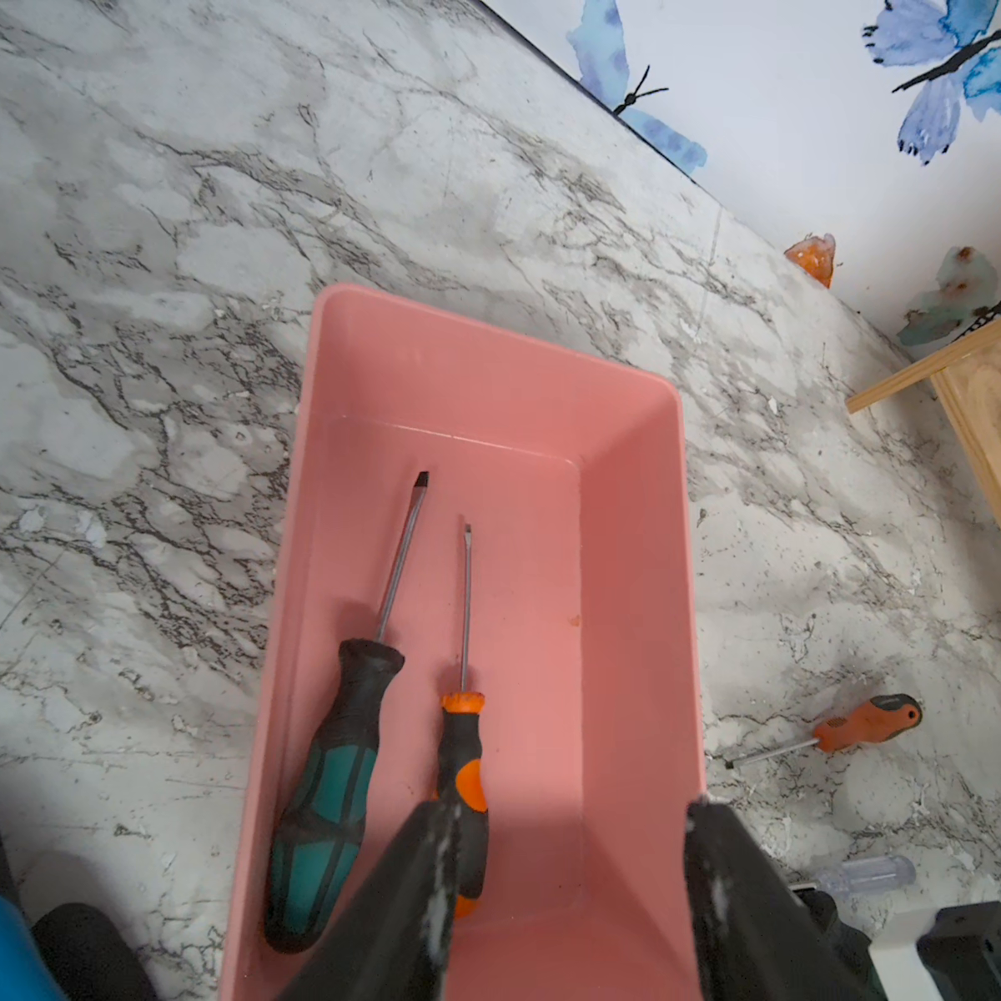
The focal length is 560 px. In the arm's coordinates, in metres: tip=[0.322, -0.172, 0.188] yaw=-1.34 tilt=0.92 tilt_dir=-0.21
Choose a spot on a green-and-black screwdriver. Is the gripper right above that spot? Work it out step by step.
Green-and-black screwdriver: at (327, 796)
Spot straight below the gripper: (382, 767)
Error right in the picture ≈ -0.019 m
Error up in the picture ≈ -0.008 m
Picture right, in the arm's axes = (cos(yaw), sin(yaw)) = (cos(-1.34), sin(-1.34)) = (0.229, -0.973)
Picture up, in the arm's axes = (-sin(yaw), cos(yaw)) = (0.973, 0.229)
Move = error right × picture right + error up × picture up = -0.019 × (0.229, -0.973) + (-0.008) × (0.973, 0.229) = (-0.012, 0.017) m
Target = tip + move = (0.322, -0.172) + (-0.012, 0.017) = (0.310, -0.155) m
Distance to move = √((-0.012)² + 0.017²) = 0.021 m
Lined up (within 0.02 m)? 0.021 ≥ 0.02, so no
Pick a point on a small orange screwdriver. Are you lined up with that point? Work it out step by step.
Small orange screwdriver: at (863, 720)
Spot straight below the gripper: (382, 767)
Error right in the picture ≈ 0.297 m
Error up in the picture ≈ 0.014 m
Picture right, in the arm's axes = (cos(yaw), sin(yaw)) = (cos(-1.34), sin(-1.34)) = (0.229, -0.973)
Picture up, in the arm's axes = (-sin(yaw), cos(yaw)) = (0.973, 0.229)
Move = error right × picture right + error up × picture up = 0.297 × (0.229, -0.973) + 0.014 × (0.973, 0.229) = (0.082, -0.286) m
Target = tip + move = (0.322, -0.172) + (0.082, -0.286) = (0.404, -0.458) m
Distance to move = √(0.082² + (-0.286)²) = 0.298 m
Lined up (within 0.02 m)? 0.298 ≥ 0.02, so no
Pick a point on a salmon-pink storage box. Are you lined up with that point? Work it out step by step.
Salmon-pink storage box: at (636, 606)
Spot straight below the gripper: (382, 767)
Error right in the picture ≈ 0.102 m
Error up in the picture ≈ 0.062 m
Picture right, in the arm's axes = (cos(yaw), sin(yaw)) = (cos(-1.34), sin(-1.34)) = (0.229, -0.973)
Picture up, in the arm's axes = (-sin(yaw), cos(yaw)) = (0.973, 0.229)
Move = error right × picture right + error up × picture up = 0.102 × (0.229, -0.973) + 0.062 × (0.973, 0.229) = (0.084, -0.085) m
Target = tip + move = (0.322, -0.172) + (0.084, -0.085) = (0.406, -0.257) m
Distance to move = √(0.084² + (-0.085)²) = 0.120 m
Lined up (within 0.02 m)? 0.120 ≥ 0.02, so no
